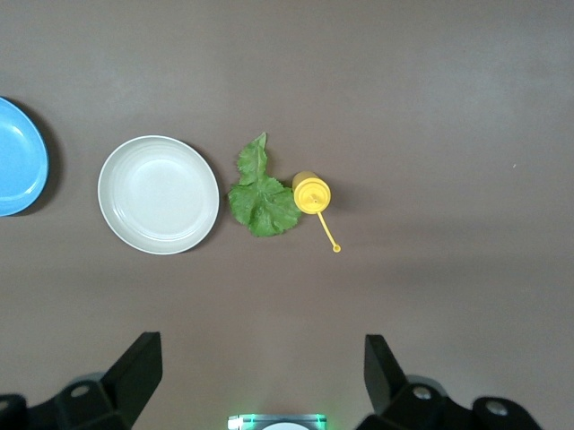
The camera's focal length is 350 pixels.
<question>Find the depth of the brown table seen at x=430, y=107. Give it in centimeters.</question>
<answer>56.1</answer>
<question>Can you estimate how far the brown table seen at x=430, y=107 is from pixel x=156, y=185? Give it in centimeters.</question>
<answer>47.0</answer>
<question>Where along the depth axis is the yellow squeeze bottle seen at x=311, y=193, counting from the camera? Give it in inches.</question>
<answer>17.5</answer>
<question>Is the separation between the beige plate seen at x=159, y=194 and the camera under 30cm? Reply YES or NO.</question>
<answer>NO.</answer>
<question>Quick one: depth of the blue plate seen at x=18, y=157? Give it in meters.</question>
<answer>0.567</answer>
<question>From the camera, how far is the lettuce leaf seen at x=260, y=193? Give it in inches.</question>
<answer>22.7</answer>
